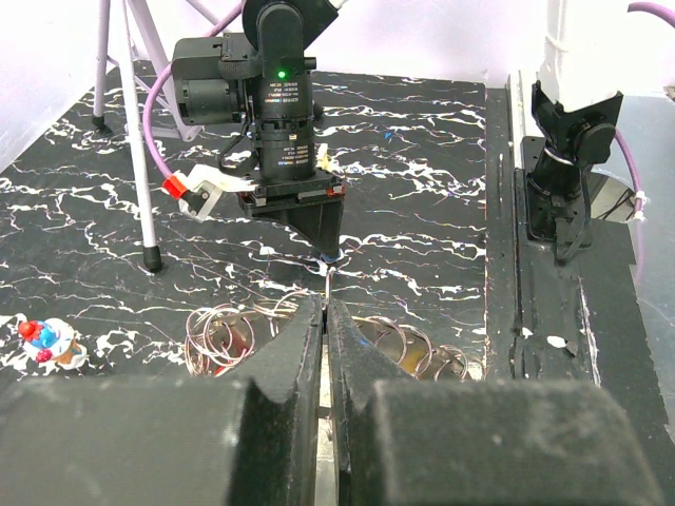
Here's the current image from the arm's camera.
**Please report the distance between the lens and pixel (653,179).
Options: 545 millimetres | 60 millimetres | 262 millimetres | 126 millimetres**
545 millimetres

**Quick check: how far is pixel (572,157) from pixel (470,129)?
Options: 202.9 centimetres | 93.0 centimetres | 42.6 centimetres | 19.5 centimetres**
19.5 centimetres

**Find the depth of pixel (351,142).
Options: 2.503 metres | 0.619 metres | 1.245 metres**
0.619 metres

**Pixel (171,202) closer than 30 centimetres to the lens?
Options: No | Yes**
No

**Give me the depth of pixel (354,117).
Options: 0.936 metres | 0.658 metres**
0.658 metres

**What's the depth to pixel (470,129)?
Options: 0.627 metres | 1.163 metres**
0.627 metres

